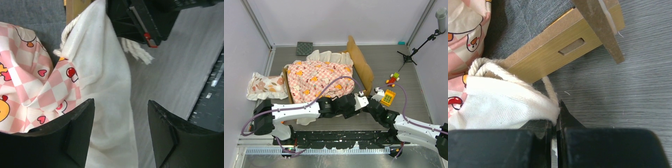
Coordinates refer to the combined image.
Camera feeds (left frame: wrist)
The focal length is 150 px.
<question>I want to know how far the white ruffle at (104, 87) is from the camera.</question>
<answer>approximately 6.8in</answer>
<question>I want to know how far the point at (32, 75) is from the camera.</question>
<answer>approximately 6.0in</answer>
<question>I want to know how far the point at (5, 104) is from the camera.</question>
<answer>approximately 6.8in</answer>
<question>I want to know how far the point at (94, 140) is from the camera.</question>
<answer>approximately 6.2in</answer>
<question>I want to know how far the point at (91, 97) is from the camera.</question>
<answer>approximately 6.6in</answer>
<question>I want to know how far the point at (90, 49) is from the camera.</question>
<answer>approximately 6.6in</answer>
